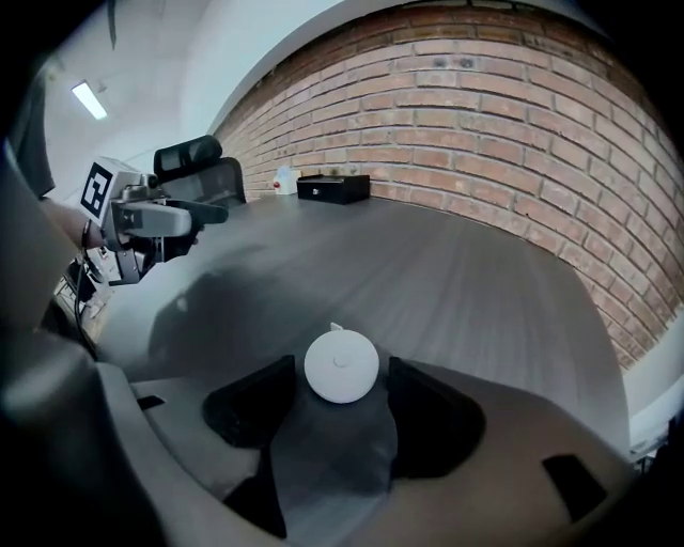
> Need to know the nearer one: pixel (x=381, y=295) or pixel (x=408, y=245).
Pixel (x=381, y=295)
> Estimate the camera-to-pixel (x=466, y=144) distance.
290 mm
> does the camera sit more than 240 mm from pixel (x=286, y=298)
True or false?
False
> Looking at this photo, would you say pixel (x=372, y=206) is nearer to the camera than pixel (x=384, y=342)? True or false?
False
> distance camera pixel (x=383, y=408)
87 mm
